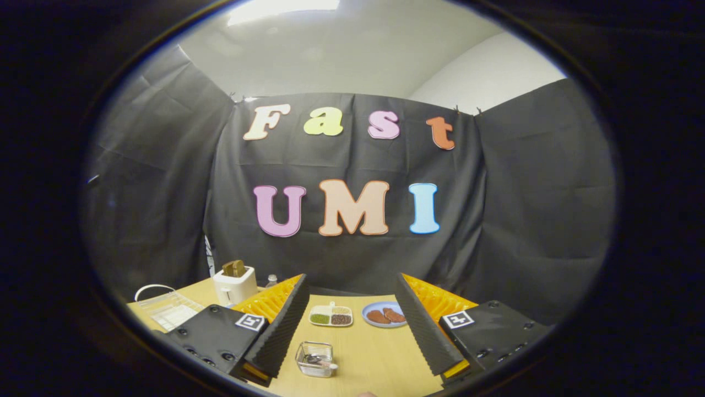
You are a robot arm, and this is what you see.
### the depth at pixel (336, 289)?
about 0.86 meters

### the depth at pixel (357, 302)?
about 0.68 meters

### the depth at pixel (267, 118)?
about 0.99 meters

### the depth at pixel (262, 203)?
about 0.90 meters

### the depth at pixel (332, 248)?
about 0.88 meters

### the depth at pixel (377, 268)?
about 0.87 meters

